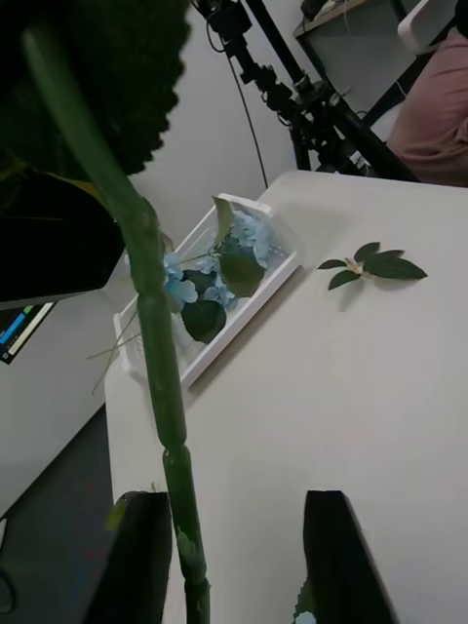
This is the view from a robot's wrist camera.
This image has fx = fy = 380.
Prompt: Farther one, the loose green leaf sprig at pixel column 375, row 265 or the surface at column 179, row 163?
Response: The surface at column 179, row 163.

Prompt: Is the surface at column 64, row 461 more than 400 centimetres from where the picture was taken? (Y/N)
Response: N.

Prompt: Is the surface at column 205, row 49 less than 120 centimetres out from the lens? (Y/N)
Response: N.

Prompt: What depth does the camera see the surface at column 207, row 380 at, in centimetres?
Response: About 67.8 centimetres.

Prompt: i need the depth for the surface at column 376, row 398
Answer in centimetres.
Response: About 42.6 centimetres.

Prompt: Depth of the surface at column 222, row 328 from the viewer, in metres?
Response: About 0.712 metres.

